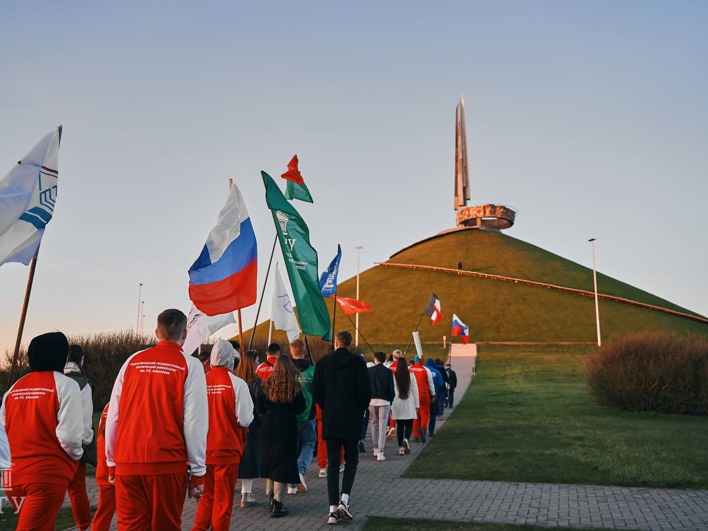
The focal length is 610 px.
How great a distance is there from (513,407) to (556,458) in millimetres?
11798

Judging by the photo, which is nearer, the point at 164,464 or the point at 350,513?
the point at 164,464

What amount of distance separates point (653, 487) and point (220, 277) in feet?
24.8

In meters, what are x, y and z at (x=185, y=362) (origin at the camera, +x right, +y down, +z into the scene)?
(-1.30, 0.74, 4.67)

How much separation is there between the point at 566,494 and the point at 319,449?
4.15 meters

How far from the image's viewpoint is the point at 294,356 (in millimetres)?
9337

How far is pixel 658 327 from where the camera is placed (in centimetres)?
8064

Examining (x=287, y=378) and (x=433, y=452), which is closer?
(x=287, y=378)

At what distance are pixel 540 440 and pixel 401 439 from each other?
12.8 feet

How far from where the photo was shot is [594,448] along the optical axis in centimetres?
1358

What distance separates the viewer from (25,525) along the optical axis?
15.0 ft

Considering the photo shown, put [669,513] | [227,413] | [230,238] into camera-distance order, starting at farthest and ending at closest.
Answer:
[230,238]
[669,513]
[227,413]

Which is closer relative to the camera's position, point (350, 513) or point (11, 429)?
point (11, 429)

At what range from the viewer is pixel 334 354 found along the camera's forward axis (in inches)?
311

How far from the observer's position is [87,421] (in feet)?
17.5

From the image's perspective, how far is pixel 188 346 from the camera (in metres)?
9.85

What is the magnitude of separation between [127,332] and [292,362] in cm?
2088

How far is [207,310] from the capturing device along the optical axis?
9.29m

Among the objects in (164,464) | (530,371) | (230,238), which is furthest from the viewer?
(530,371)

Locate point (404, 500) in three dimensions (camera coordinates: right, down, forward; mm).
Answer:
(712, 3312, 8630)

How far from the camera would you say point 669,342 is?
72.8ft

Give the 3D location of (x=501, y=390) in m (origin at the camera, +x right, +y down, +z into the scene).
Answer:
(7.73, 6.55, 32.20)

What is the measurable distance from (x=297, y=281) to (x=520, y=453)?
6.52 meters
